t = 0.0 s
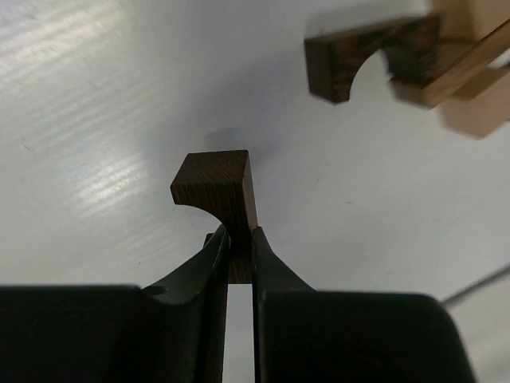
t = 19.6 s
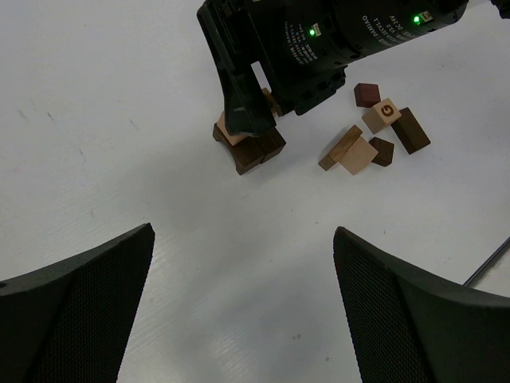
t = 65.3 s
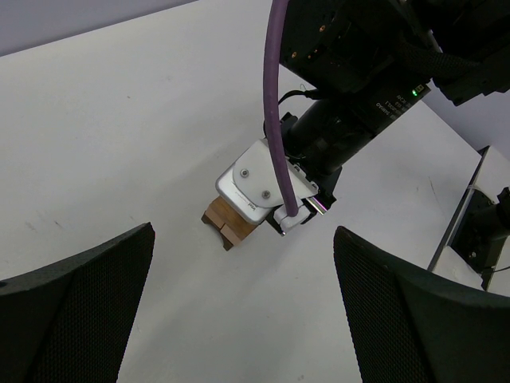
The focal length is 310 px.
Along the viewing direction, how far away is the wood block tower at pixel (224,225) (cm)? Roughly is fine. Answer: 40
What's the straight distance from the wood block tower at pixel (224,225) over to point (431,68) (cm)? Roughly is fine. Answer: 28
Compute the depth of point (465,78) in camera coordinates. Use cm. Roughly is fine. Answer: 19
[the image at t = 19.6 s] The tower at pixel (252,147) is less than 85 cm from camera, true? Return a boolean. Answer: true
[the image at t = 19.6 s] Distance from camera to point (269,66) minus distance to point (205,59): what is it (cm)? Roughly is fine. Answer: -18
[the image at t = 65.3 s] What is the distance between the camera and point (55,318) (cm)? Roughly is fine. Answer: 8
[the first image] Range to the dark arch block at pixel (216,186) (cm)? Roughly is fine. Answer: 12
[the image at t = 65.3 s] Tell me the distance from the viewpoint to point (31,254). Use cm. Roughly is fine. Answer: 36
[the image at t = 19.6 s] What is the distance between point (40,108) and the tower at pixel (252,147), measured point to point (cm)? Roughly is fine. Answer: 24
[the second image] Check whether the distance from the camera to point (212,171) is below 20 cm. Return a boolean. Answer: false
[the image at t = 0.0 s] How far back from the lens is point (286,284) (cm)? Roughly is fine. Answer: 8
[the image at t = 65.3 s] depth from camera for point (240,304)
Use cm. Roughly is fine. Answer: 41
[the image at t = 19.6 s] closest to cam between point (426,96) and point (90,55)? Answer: point (90,55)
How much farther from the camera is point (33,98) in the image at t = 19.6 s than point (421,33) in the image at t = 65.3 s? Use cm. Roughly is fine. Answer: 16
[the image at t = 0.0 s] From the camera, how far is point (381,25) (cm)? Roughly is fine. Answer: 15
